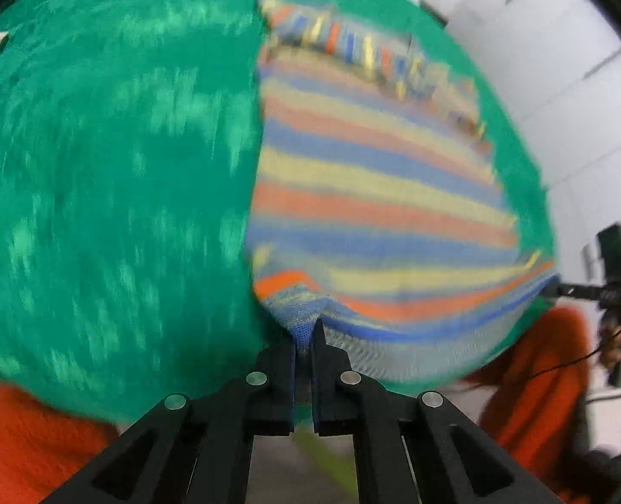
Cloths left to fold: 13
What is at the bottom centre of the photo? Black gripper jaws
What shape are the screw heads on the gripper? Round
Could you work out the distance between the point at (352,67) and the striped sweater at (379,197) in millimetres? 169 mm.
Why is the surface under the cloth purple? The surface under the cloth is actually green, not purple.
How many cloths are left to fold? There are 13 cloths left to fold.
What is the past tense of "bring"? The past tense of "bring" is "brought".
